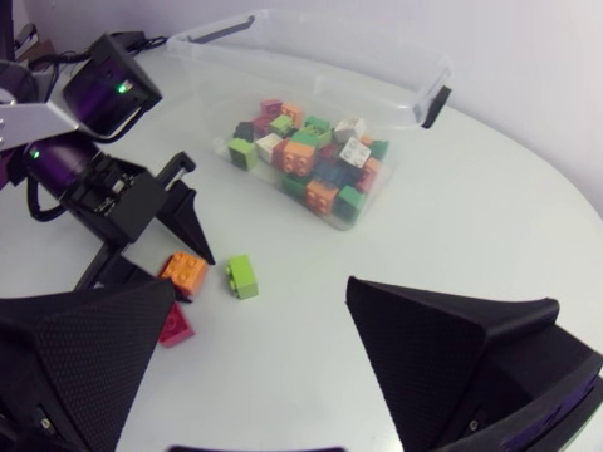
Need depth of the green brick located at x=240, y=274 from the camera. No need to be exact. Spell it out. Ten inches
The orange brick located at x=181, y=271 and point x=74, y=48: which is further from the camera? Point x=74, y=48
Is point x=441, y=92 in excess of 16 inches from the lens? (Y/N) N
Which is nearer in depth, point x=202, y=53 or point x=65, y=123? Point x=65, y=123
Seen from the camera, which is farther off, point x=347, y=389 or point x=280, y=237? Point x=280, y=237
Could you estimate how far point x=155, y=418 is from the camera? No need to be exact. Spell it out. Seven inches
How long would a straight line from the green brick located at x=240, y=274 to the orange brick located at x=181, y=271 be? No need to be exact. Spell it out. Two inches
